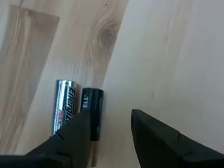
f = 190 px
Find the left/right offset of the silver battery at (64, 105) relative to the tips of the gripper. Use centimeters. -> 2.7 left
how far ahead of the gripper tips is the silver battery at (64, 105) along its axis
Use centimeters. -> 1.3
